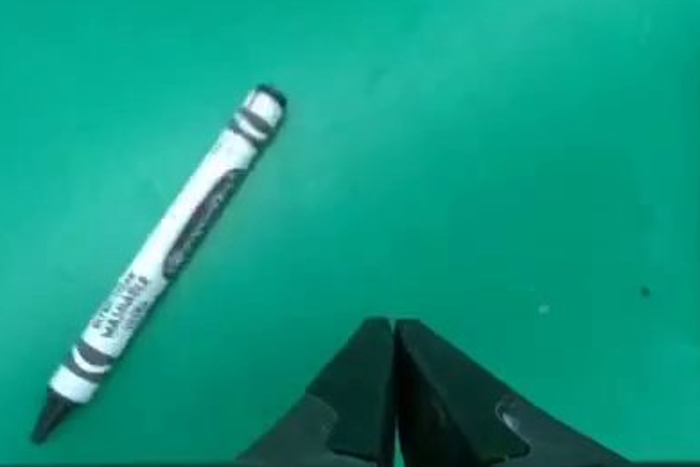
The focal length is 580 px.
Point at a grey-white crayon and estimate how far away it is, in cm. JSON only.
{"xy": [164, 263], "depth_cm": 12.9}
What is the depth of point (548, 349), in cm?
14.8
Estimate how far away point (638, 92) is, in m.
0.157
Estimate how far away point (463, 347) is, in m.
0.145
